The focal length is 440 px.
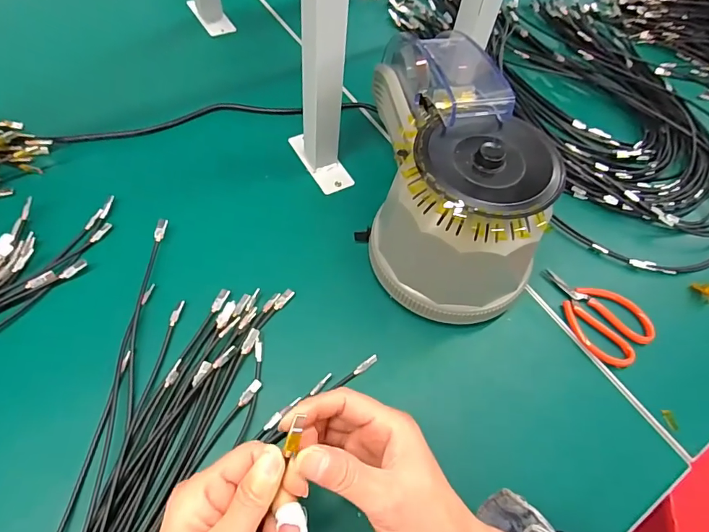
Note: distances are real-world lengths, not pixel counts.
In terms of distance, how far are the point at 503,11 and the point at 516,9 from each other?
0.176ft

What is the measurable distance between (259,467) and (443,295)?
222 mm

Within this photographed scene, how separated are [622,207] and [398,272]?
0.309 meters

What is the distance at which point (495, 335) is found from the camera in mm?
412

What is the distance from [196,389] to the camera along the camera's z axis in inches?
14.47

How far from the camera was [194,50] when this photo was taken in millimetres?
646

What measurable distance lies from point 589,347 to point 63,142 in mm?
606

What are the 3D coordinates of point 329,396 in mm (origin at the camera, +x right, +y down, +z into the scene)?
(-15, 78, 263)

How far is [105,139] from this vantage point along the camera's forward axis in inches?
20.60

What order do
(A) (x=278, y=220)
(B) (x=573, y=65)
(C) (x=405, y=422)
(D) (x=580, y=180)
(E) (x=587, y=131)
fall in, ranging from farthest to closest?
(B) (x=573, y=65)
(E) (x=587, y=131)
(D) (x=580, y=180)
(A) (x=278, y=220)
(C) (x=405, y=422)

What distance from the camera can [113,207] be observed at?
0.464 meters

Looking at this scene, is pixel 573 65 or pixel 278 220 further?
pixel 573 65

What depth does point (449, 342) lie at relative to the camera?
413 mm

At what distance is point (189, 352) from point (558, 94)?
0.622 metres

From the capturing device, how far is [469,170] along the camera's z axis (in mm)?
343

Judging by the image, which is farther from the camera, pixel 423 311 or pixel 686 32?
pixel 686 32

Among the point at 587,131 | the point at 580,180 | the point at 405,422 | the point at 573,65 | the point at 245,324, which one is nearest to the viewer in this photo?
the point at 405,422

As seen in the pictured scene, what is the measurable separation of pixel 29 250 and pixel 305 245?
0.264 m

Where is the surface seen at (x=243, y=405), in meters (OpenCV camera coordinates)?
(-0.092, 0.116, 0.367)

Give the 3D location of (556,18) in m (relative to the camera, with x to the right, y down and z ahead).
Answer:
(0.349, -0.427, 0.749)

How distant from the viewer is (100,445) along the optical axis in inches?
13.68

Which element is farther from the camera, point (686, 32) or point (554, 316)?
point (686, 32)

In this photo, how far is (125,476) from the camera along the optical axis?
0.331 m
